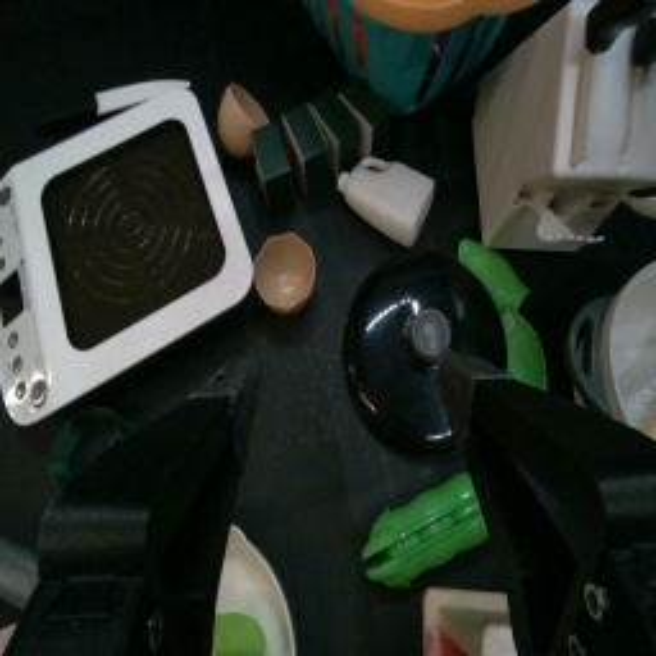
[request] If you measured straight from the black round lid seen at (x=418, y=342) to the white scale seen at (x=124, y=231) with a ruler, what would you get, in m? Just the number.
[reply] 0.210
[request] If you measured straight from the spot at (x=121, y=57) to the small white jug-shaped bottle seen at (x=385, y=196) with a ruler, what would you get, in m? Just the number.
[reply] 0.267
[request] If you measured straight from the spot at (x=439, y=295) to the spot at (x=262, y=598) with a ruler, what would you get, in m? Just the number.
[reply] 0.187
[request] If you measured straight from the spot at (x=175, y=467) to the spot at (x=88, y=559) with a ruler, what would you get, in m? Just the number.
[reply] 0.019
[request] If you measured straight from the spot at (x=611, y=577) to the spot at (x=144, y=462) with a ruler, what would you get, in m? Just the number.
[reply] 0.089
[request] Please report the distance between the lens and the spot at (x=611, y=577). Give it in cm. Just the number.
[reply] 7.0
